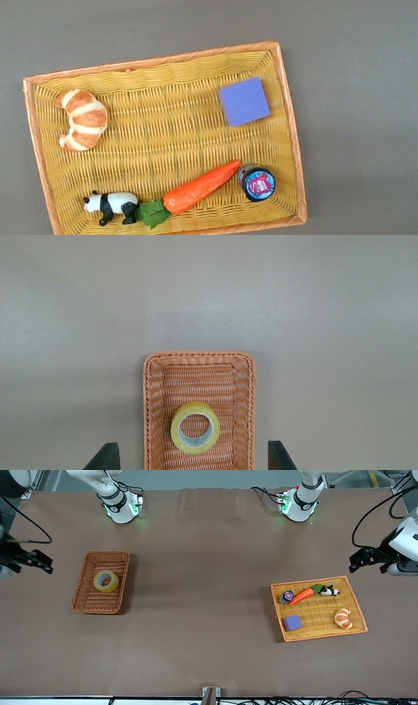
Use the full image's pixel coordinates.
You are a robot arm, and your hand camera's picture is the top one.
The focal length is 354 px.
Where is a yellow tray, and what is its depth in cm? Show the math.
Position in the image: (170, 136)
Opposite edges: (38, 169), (296, 130)
Apparent span = sqrt((296 - 38)^2 + (169 - 130)^2) = 261 px
Actual span: about 39.8 cm
Depth = focal length * actual span / apparent span = 354 * 39.8 / 261 = 54.0 cm
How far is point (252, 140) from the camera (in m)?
0.594
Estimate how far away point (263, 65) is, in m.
0.559
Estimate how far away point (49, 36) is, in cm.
59.4
